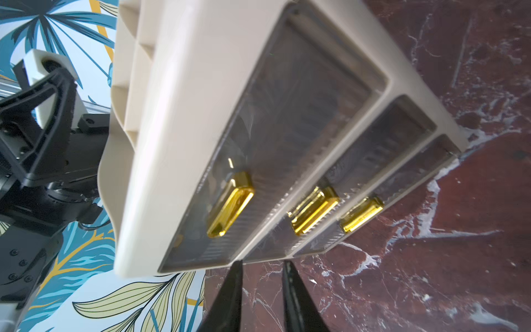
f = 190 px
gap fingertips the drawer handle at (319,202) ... 6.9 cm
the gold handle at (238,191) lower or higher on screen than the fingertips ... higher
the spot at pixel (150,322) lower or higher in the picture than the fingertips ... lower
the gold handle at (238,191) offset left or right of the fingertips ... 1.2 cm to the left
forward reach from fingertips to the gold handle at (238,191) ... 2.0 cm
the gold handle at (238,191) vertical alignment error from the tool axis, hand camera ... 3.1 cm up
